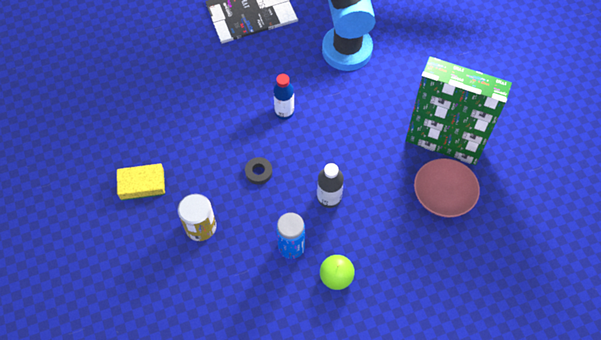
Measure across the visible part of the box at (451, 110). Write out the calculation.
Real size ≈ 18.4 cm
Endpoints: (416, 99), (495, 124)
Size in pixels = √((495 − 416)² + (124 − 99)²) = 83 px
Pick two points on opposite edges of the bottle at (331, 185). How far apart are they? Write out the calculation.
Real size ≈ 5.7 cm
Endpoints: (317, 185), (342, 186)
Size in pixels = √((342 − 317)² + (186 − 185)²) = 25 px
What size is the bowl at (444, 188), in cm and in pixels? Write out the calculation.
Real size ≈ 15.2 cm
Endpoints: (414, 188), (479, 188)
Size in pixels = 479 − 414 = 65 px
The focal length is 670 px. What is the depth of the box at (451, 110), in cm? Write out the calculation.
Depth = focal length × real size / size in pixels = 670 × 18.4 / 83 = 148.5 cm
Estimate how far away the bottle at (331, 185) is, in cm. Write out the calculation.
Depth = focal length × real size / size in pixels = 670 × 5.7 / 25 = 152.8 cm
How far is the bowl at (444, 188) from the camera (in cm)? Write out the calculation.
Depth = focal length × real size / size in pixels = 670 × 15.2 / 65 = 156.7 cm
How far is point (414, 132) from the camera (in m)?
1.65
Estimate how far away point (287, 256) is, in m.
1.54
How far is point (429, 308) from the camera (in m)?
1.50
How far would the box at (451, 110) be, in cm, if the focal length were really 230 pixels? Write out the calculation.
Depth = focal length × real size / size in pixels = 230 × 18.4 / 83 = 51.0 cm
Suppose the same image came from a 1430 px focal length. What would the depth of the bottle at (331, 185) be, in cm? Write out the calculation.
Depth = focal length × real size / size in pixels = 1430 × 5.7 / 25 = 326.0 cm
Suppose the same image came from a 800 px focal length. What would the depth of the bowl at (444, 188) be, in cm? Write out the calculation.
Depth = focal length × real size / size in pixels = 800 × 15.2 / 65 = 187.1 cm
